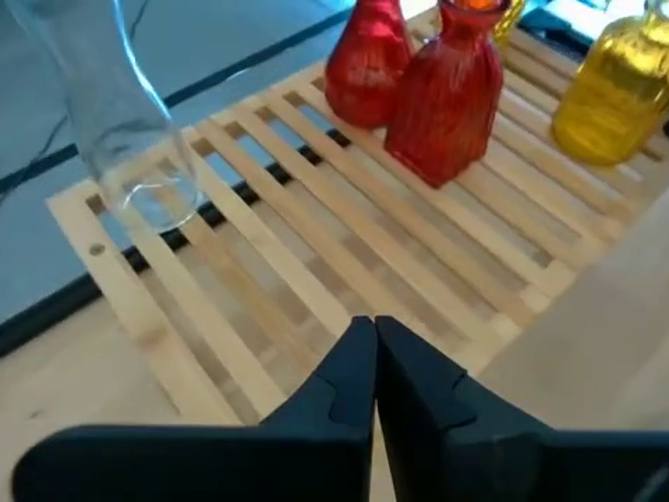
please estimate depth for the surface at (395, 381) The surface at (395, 381) sits about 8.2 cm away.
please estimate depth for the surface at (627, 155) The surface at (627, 155) sits about 30.5 cm away.
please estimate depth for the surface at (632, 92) The surface at (632, 92) sits about 27.1 cm away.
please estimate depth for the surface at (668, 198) The surface at (668, 198) sits about 51.9 cm away.
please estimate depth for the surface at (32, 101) The surface at (32, 101) sits about 182.4 cm away.
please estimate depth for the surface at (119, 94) The surface at (119, 94) sits about 21.9 cm away.
